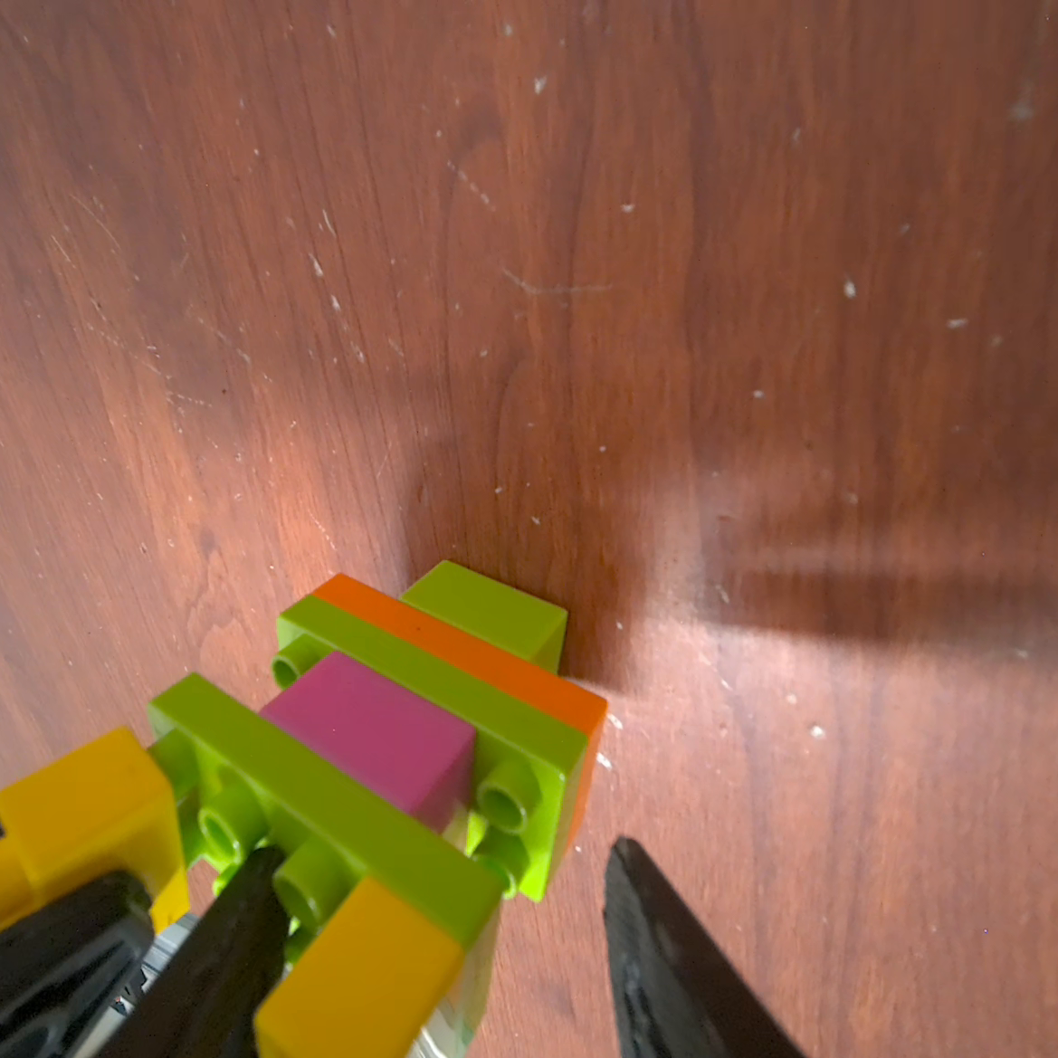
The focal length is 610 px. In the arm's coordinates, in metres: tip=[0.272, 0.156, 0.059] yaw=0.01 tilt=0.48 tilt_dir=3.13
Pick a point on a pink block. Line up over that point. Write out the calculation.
Pink block: at (375, 733)
Where the gripper would land: (486, 824)
Error right in the picture: about -0.017 m
Error up in the picture: about 0.018 m
Picture right, in the arm's axes = (cos(yaw), sin(yaw)) = (cos(0.01), sin(0.01)) = (1.000, 0.010)
Picture up, in the arm's axes = (-sin(yaw), cos(yaw)) = (-0.010, 1.000)
Move = error right * picture right + error up * picture up = -0.017 * (1.000, 0.010) + 0.018 * (-0.010, 1.000) = (-0.017, 0.018) m
Target = tip + move = (0.272, 0.156) + (-0.017, 0.018) = (0.255, 0.174) m
Distance to move = sqrt((-0.017)^2 + 0.018^2) = 0.025 m
Lined up already (within 0.02 m)? 0.025 >= 0.02, so no
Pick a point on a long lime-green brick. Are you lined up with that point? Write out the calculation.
Long lime-green brick: at (430, 677)
Where the gripper would land: (486, 824)
Error right in the picture: about -0.015 m
Error up in the picture: about 0.019 m
Picture right, in the arm's axes = (cos(yaw), sin(yaw)) = (cos(0.01), sin(0.01)) = (1.000, 0.010)
Picture up, in the arm's axes = (-sin(yaw), cos(yaw)) = (-0.010, 1.000)
Move = error right * picture right + error up * picture up = -0.015 * (1.000, 0.010) + 0.019 * (-0.010, 1.000) = (-0.015, 0.019) m
Target = tip + move = (0.272, 0.156) + (-0.015, 0.019) = (0.257, 0.175) m
Distance to move = sqrt((-0.015)^2 + 0.019^2) = 0.024 m
Lined up (within 0.02 m)? 0.024 >= 0.02, so no
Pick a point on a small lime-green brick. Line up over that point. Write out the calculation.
Small lime-green brick: at (489, 607)
Where the gripper would land: (486, 824)
Error right in the picture: about -0.016 m
Error up in the picture: about 0.017 m
Picture right, in the arm's axes = (cos(yaw), sin(yaw)) = (cos(0.01), sin(0.01)) = (1.000, 0.010)
Picture up, in the arm's axes = (-sin(yaw), cos(yaw)) = (-0.010, 1.000)
Move = error right * picture right + error up * picture up = -0.016 * (1.000, 0.010) + 0.017 * (-0.010, 1.000) = (-0.016, 0.017) m
Target = tip + move = (0.272, 0.156) + (-0.016, 0.017) = (0.256, 0.173) m
Distance to move = sqrt((-0.016)^2 + 0.017^2) = 0.023 m
Lined up already (within 0.02 m)? 0.023 >= 0.02, so no
